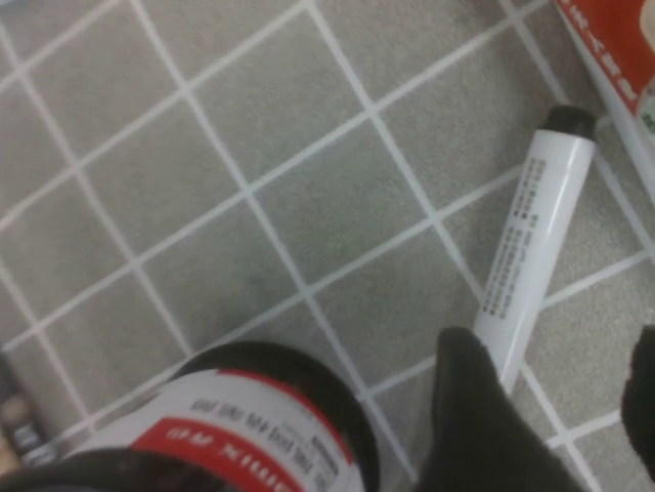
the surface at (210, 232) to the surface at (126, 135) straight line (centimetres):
4
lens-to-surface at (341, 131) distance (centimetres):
20
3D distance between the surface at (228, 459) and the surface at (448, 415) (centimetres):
7
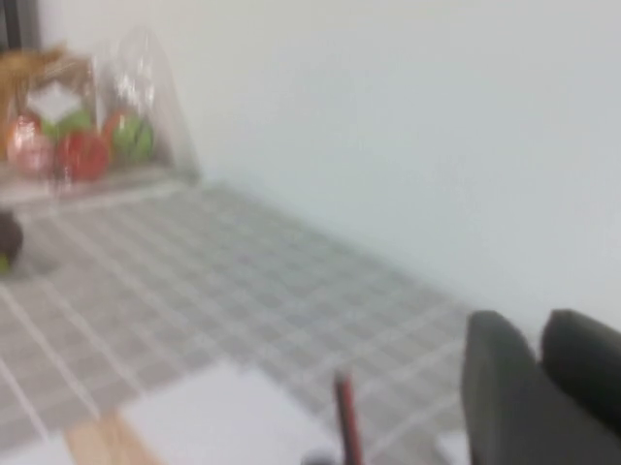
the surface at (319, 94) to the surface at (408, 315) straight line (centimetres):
27
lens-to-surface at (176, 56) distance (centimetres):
83
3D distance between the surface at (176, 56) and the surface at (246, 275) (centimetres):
38
